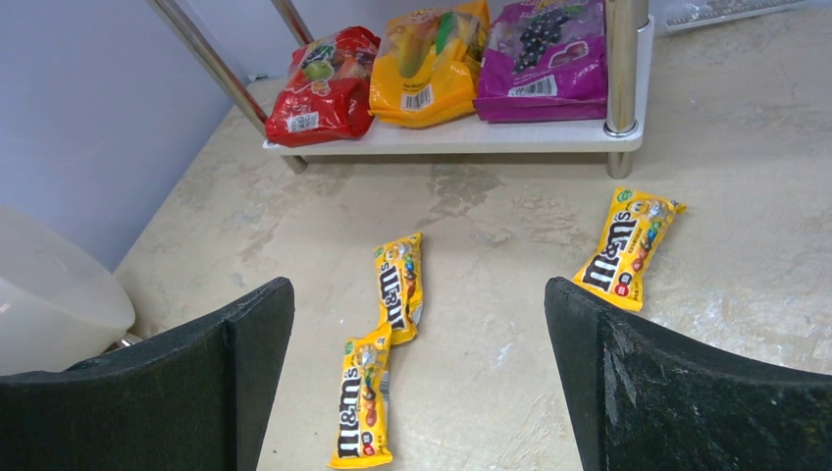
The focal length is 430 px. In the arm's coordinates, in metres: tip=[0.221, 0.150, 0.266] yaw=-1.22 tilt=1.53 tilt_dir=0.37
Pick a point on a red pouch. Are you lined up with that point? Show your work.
Red pouch: at (322, 105)
Going straight down, the gripper lands at: (534, 438)
Error right in the picture ≈ -0.187 m
Error up in the picture ≈ 0.371 m
Picture right, in the arm's axes = (cos(yaw), sin(yaw)) = (cos(-1.22), sin(-1.22)) = (0.344, -0.939)
Picture up, in the arm's axes = (-sin(yaw), cos(yaw)) = (0.939, 0.344)
Move = error right · picture right + error up · picture up = -0.187 · (0.344, -0.939) + 0.371 · (0.939, 0.344) = (0.284, 0.303) m
Target = tip + move = (0.221, 0.150) + (0.284, 0.303) = (0.505, 0.453) m
Distance to move = √(0.284² + 0.303²) = 0.415 m
Lined up (within 0.02 m)? 0.415 ≥ 0.02, so no
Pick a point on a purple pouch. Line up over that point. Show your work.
Purple pouch: at (542, 83)
Going straight down, the gripper lands at: (534, 438)
Error right in the picture ≈ 0.069 m
Error up in the picture ≈ 0.295 m
Picture right, in the arm's axes = (cos(yaw), sin(yaw)) = (cos(-1.22), sin(-1.22)) = (0.344, -0.939)
Picture up, in the arm's axes = (-sin(yaw), cos(yaw)) = (0.939, 0.344)
Move = error right · picture right + error up · picture up = 0.069 · (0.344, -0.939) + 0.295 · (0.939, 0.344) = (0.301, 0.037) m
Target = tip + move = (0.221, 0.150) + (0.301, 0.037) = (0.522, 0.187) m
Distance to move = √(0.301² + 0.037²) = 0.303 m
Already lined up (within 0.02 m)? 0.303 ≥ 0.02, so no
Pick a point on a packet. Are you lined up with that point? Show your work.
Packet: at (396, 254)
Going straight down, the gripper lands at: (534, 438)
Error right in the picture ≈ -0.119 m
Error up in the picture ≈ 0.192 m
Picture right, in the arm's axes = (cos(yaw), sin(yaw)) = (cos(-1.22), sin(-1.22)) = (0.344, -0.939)
Picture up, in the arm's axes = (-sin(yaw), cos(yaw)) = (0.939, 0.344)
Move = error right · picture right + error up · picture up = -0.119 · (0.344, -0.939) + 0.192 · (0.939, 0.344) = (0.139, 0.178) m
Target = tip + move = (0.221, 0.150) + (0.139, 0.178) = (0.360, 0.328) m
Distance to move = √(0.139² + 0.178²) = 0.226 m
Lined up (within 0.02 m)? 0.226 ≥ 0.02, so no
